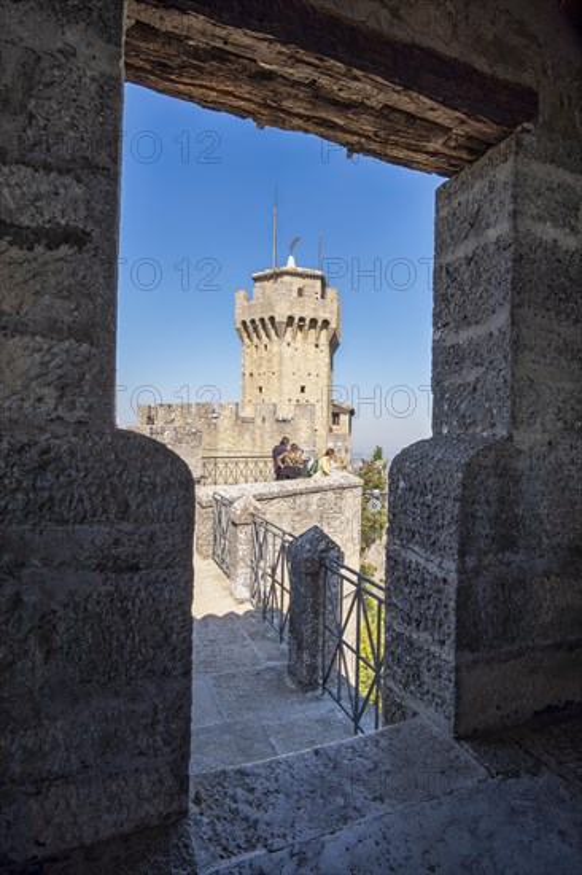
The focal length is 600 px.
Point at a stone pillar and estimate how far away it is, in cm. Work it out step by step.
Pixel: (307, 605)
Edges: (302, 689), (314, 525)
Size in the image = sqrt((314 - 302)^2 + (689 - 525)^2) = 164 px
Real size ≈ 101.2 cm
Distance = focal length * real size / size in the image = 600 * 101.2 / 164 = 370.2 cm
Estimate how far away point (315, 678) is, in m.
3.69
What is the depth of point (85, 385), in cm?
141.4
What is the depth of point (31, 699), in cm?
139.9
